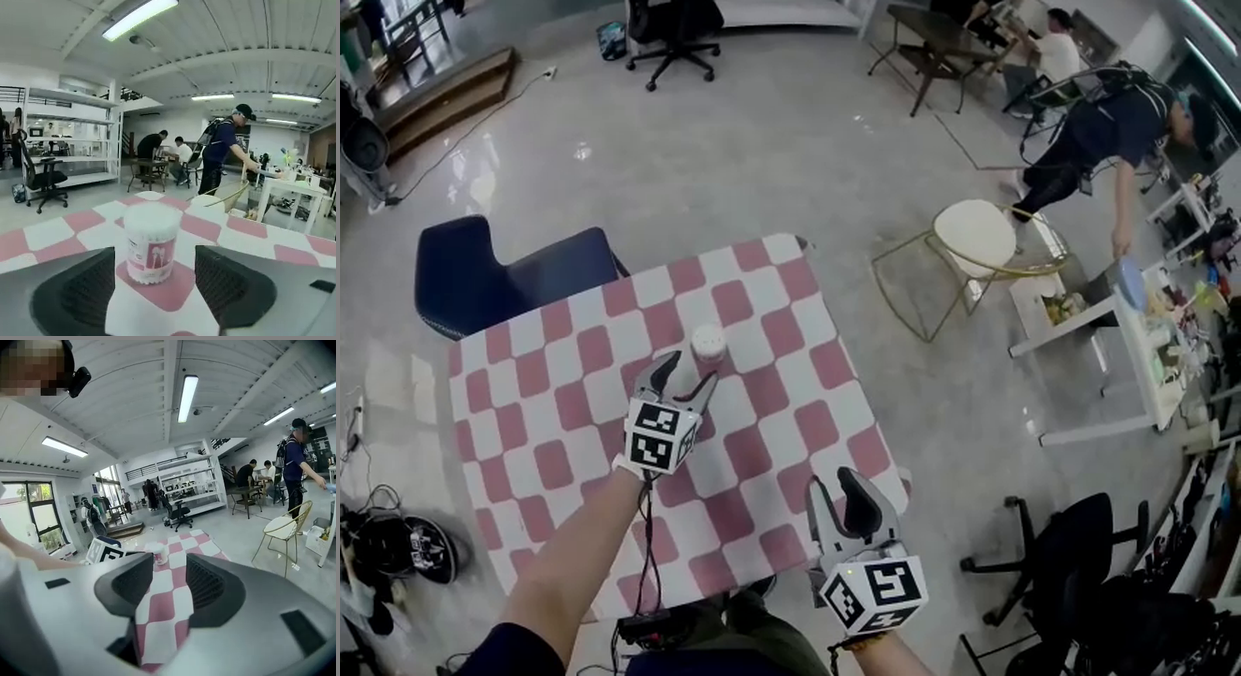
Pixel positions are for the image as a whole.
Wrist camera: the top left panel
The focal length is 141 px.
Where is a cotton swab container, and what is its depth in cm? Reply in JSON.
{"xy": [151, 243], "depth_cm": 11.7}
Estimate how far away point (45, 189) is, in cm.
189.0
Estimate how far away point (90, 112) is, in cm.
542.2
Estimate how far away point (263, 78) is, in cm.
247.0
